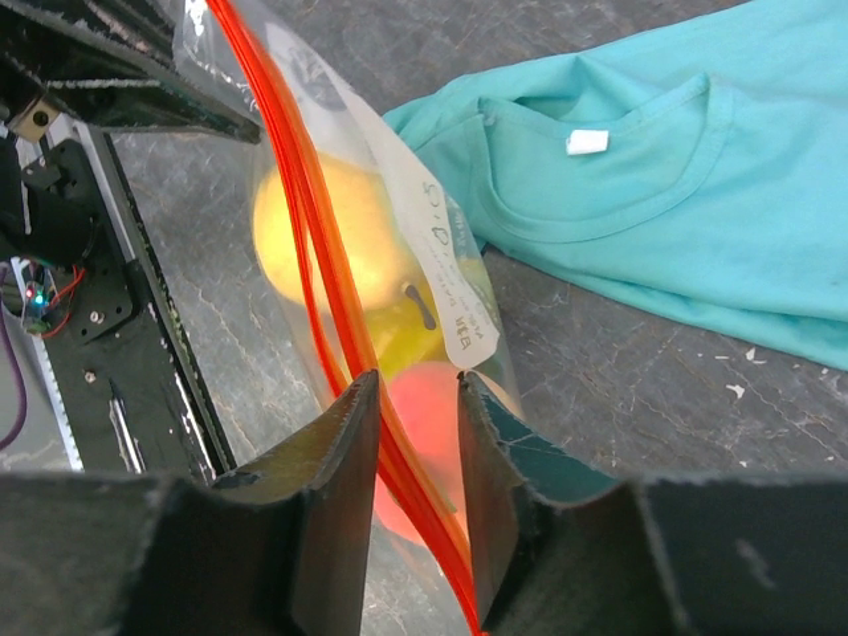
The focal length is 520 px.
Horizontally in the frame, is the hand to the right or left of the orange zip strip seen at (310, 208)?
[A] right [B] left
-> [A]
fingertips to the right of the yellow fruit seen at (380, 259)?
[A] Yes [B] No
-> [A]
Does a 10 centimeters forward stroke of the gripper leave the fingertips short of the yellow fruit seen at (380, 259)?
[A] No [B] Yes
-> [A]
